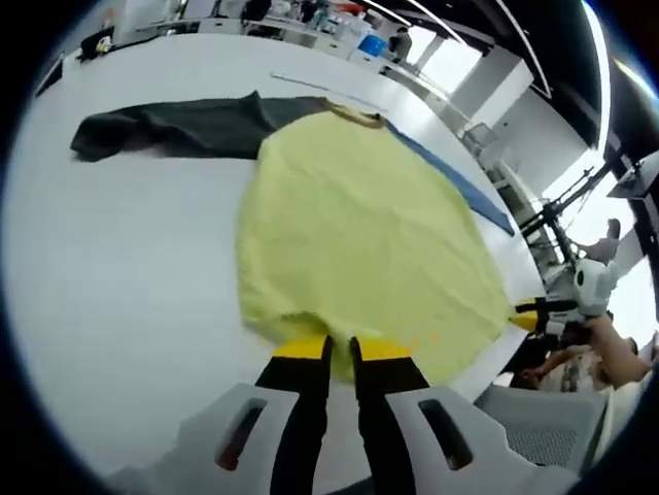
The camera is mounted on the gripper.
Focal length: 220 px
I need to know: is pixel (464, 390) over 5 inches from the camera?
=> Yes
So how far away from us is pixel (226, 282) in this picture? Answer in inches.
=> The depth is 5.1 inches.
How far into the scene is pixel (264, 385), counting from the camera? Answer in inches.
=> Pixel (264, 385) sits about 2.5 inches away.
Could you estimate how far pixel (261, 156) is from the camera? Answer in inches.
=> 7.8 inches.
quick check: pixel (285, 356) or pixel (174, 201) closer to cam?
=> Looks like pixel (285, 356).
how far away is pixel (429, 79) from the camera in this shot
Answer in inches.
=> Roughly 150.5 inches from the viewpoint.
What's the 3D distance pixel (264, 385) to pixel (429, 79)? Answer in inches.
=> It's about 232.9 inches.
